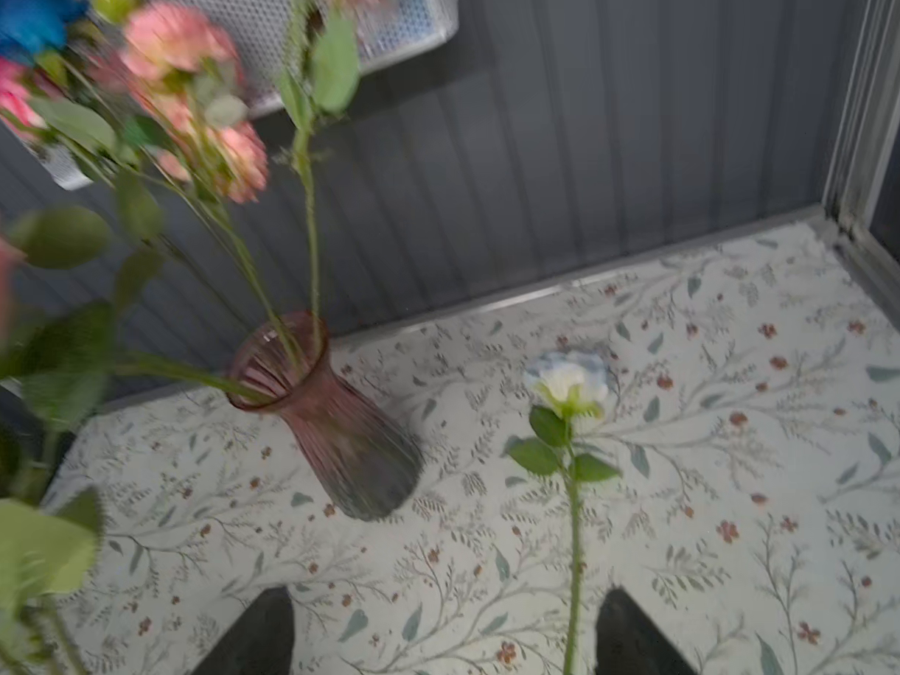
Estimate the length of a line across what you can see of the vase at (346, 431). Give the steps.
True span ≈ 22.5 cm
Edge pixels: (250, 337), (410, 495)
Apparent span = √((410 − 250)² + (495 − 337)²) = 225 px
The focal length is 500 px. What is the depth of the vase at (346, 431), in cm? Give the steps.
Depth = focal length × true span ÷ apparent span = 500 × 22.5 ÷ 225 = 50.0 cm
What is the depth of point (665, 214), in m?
0.637
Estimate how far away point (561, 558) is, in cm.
44.7
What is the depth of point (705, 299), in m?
0.571
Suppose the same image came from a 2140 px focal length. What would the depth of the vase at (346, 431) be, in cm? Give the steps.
Depth = focal length × true span ÷ apparent span = 2140 × 22.5 ÷ 225 = 214.0 cm
